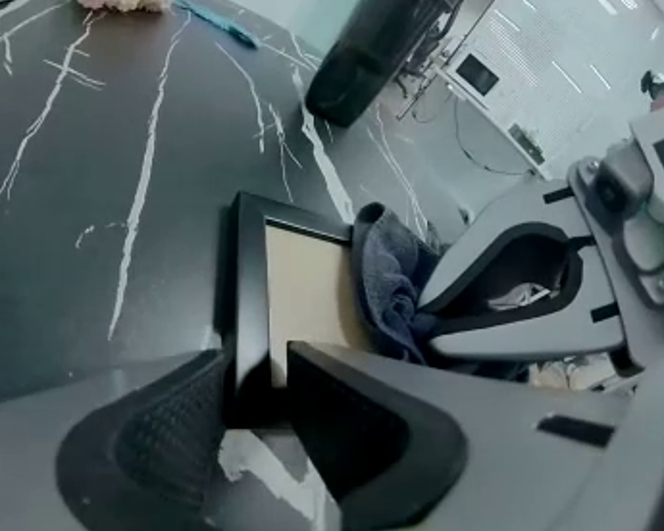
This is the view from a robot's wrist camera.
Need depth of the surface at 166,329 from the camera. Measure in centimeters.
approx. 10.6cm

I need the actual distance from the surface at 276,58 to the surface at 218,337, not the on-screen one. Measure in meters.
approx. 0.377m

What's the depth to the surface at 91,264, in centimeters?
approx. 9.5cm

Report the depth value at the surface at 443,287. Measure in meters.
approx. 0.171m

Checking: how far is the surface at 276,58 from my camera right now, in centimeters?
approx. 32.8cm

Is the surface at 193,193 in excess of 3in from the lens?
yep

